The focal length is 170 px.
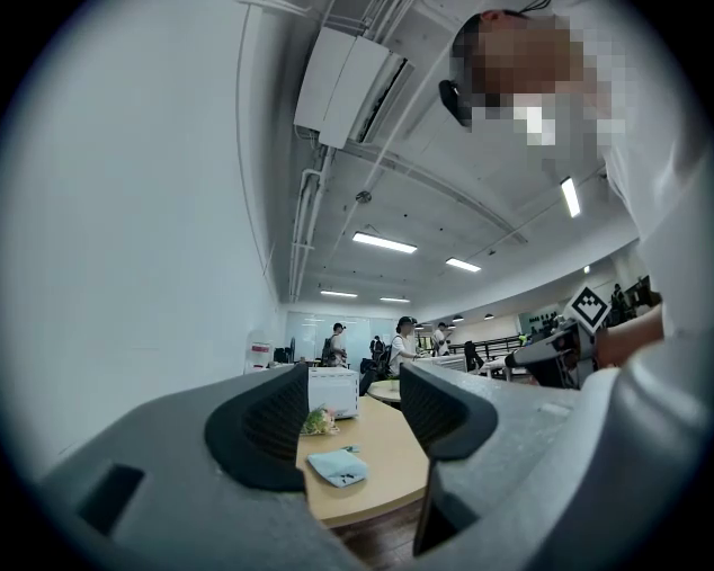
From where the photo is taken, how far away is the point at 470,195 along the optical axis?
8.197 ft

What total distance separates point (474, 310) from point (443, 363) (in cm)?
454.9

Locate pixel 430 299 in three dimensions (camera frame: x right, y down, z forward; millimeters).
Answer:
(2746, 510, 6048)

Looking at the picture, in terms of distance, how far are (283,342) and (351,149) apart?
5.437 metres

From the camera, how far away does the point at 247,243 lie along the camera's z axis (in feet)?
4.551

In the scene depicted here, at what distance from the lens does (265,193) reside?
1669 mm

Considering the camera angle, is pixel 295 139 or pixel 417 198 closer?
pixel 295 139

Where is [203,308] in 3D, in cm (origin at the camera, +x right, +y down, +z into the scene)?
(-84.5, 12.8, 74.8)

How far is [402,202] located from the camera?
2986 mm

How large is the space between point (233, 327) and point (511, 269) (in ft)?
21.267

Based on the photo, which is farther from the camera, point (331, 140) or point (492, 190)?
point (492, 190)

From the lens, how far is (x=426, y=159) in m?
2.031

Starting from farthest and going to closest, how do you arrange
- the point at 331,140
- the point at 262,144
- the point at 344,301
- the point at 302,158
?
the point at 344,301, the point at 302,158, the point at 331,140, the point at 262,144

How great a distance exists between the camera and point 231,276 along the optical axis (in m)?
1.130

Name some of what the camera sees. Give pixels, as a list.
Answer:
- pouch (338, 467)

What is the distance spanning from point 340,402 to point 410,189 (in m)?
3.158

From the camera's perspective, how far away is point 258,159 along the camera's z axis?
3.705 feet

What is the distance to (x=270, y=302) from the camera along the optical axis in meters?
3.397
